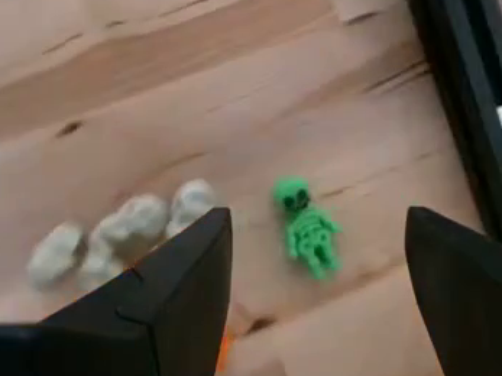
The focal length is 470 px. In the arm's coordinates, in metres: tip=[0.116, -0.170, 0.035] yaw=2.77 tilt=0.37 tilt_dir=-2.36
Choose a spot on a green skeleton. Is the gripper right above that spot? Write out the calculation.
Green skeleton: at (307, 229)
Spot straight below the gripper: (294, 198)
Offset right in the picture ≈ 0.005 m
Offset up in the picture ≈ -0.009 m
Picture right, in the arm's axes = (cos(yaw), sin(yaw)) = (cos(2.77), sin(2.77)) = (-0.932, 0.363)
Picture up, in the arm's axes = (-sin(yaw), cos(yaw)) = (-0.363, -0.932)
Move = offset right × picture right + offset up × picture up = 0.005 × (-0.932, 0.363) + (-0.009) × (-0.363, -0.932) = (-0.001, 0.010) m
Target = tip + move = (0.116, -0.170) + (-0.001, 0.010) = (0.115, -0.160) m
Length of the move = √((-0.001)² + 0.010²) = 0.010 m
Lined up (within 0.02 m)? 0.010 < 0.02, so yes
